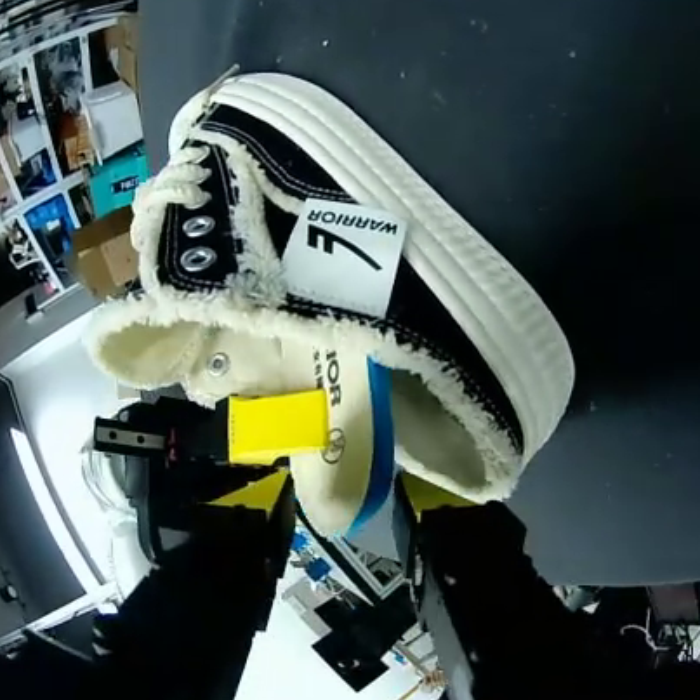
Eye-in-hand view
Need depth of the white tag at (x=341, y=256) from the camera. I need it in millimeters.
About 108 millimeters
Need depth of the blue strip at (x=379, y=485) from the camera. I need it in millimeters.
About 101 millimeters
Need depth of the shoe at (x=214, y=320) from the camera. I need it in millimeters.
About 95 millimeters
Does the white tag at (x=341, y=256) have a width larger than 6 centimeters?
No
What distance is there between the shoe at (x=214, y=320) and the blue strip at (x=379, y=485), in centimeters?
About 6.7 centimeters
